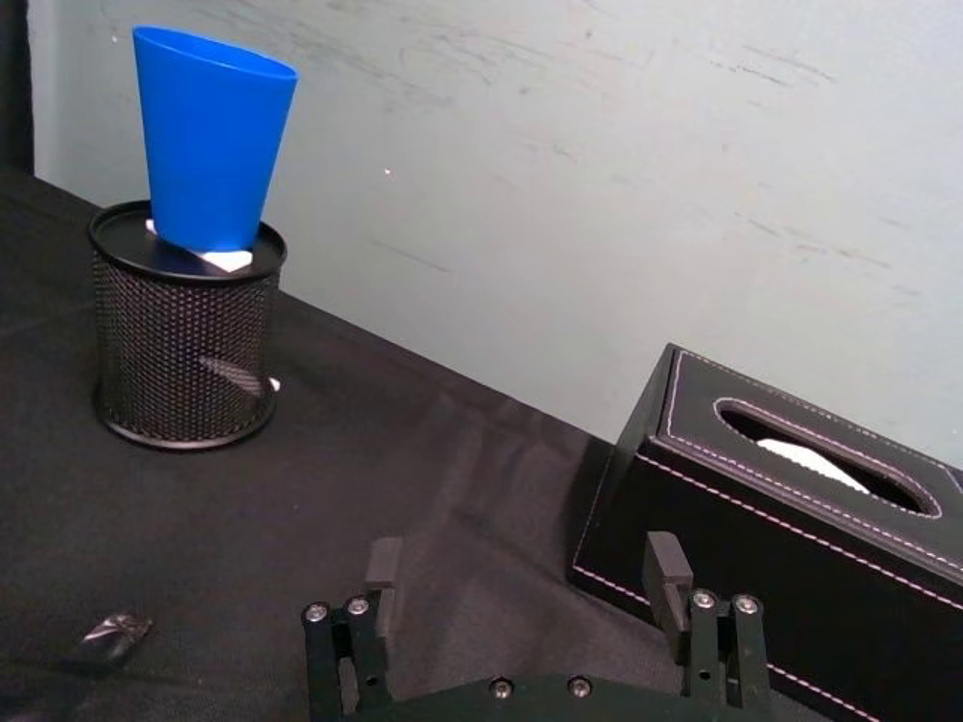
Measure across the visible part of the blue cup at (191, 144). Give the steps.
Real span ≈ 9.3 cm
Edges: (166, 240), (219, 41)
Span in pixels = sqrt((219 - 166)^2 + (240 - 41)^2) = 206 px
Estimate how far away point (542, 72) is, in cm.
62.1
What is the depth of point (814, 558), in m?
0.246
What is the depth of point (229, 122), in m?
0.232
